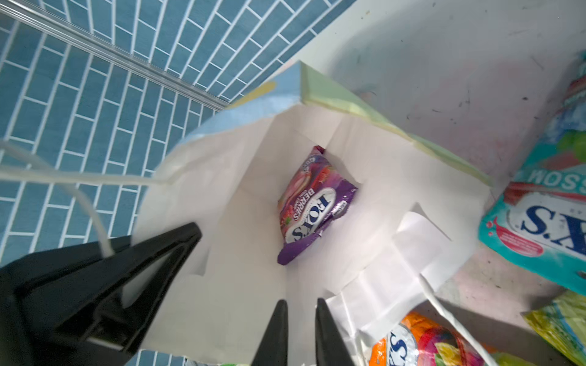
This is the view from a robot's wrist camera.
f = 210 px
[request] For this frame, decide whether the end effector is aligned with the purple packet at (316, 199) to within 3cm.
[reply] No.
[request] From the camera, how far is the purple packet at (316, 199)? Report lengths in cm.
[reply] Approx. 25.5cm.
